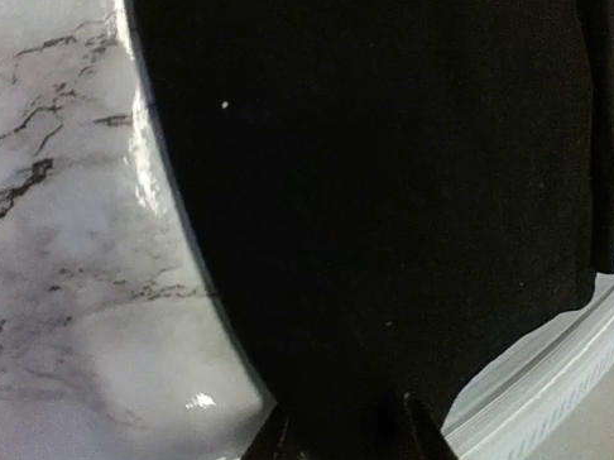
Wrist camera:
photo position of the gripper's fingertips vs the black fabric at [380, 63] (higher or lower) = lower
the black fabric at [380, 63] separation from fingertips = 8.2 cm
